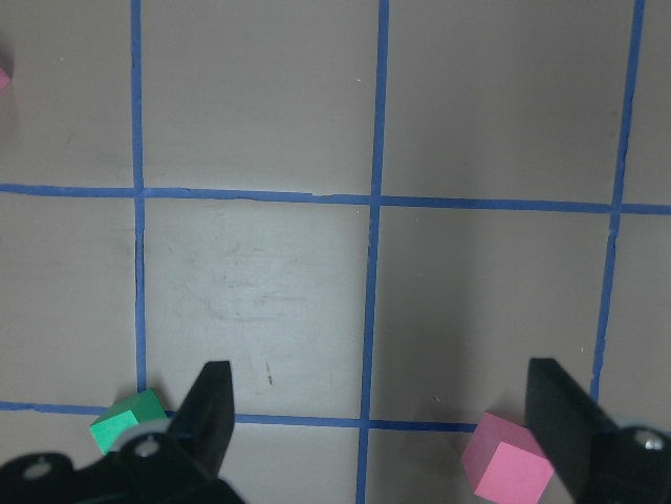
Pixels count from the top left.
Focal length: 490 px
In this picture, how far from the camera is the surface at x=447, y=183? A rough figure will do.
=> 49 cm.
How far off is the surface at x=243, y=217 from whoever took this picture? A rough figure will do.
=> 50 cm.
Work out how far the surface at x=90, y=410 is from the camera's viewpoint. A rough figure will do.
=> 53 cm.
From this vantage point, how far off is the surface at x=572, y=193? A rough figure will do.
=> 48 cm.
